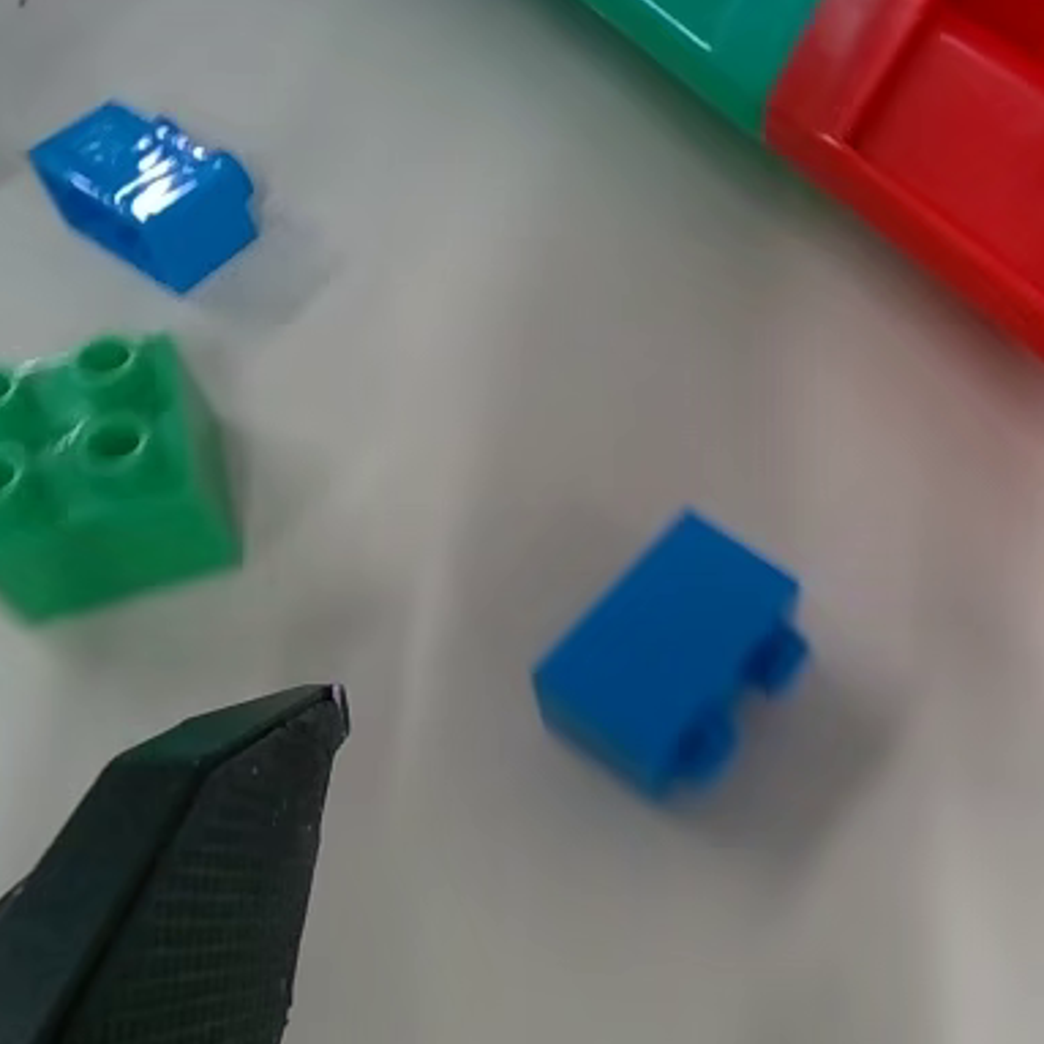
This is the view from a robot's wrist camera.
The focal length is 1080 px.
Operator: how wide is the small blue brick at (644,685), more than 5 centimetres?
Robot: no
